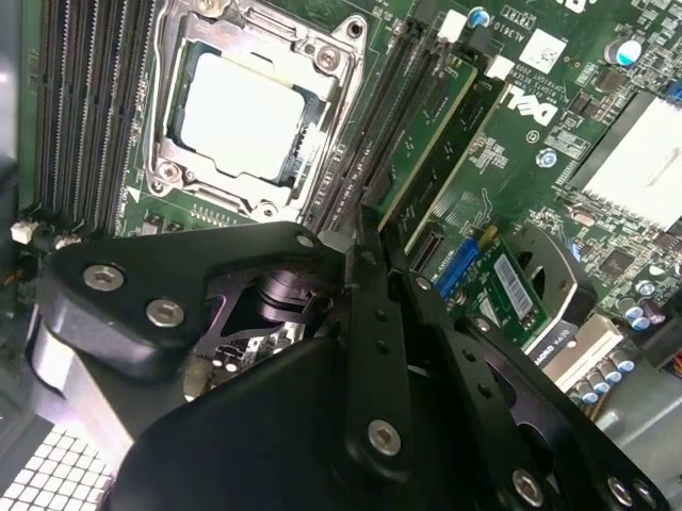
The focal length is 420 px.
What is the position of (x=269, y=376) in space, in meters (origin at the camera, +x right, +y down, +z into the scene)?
(-0.013, 0.022, 0.076)

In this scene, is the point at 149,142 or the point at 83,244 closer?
the point at 83,244

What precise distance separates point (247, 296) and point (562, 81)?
0.468 feet

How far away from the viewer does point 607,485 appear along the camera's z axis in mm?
80

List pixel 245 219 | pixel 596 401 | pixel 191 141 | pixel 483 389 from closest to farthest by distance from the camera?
pixel 483 389 < pixel 191 141 < pixel 245 219 < pixel 596 401

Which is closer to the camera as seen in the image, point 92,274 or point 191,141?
point 92,274

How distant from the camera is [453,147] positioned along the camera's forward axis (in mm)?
157

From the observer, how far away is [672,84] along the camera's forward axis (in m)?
0.16

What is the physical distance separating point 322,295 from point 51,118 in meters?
0.15

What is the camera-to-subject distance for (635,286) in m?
0.20

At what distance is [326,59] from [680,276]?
0.19 metres

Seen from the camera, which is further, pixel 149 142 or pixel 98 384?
pixel 149 142

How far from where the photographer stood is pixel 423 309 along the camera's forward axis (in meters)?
0.12

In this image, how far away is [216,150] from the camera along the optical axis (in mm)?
176

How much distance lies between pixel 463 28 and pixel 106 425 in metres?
0.15

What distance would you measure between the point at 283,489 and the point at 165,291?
4.0 cm

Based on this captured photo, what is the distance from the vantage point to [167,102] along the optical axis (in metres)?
0.17

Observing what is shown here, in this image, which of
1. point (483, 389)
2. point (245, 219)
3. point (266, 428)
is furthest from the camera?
point (245, 219)

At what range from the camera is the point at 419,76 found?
0.16 meters

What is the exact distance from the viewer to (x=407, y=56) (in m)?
0.16

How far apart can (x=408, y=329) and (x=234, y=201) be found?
0.363ft

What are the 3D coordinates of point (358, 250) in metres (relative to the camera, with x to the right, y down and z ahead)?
(0.006, 0.000, 0.129)

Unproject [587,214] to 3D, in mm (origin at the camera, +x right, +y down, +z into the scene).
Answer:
(111, -17, 187)
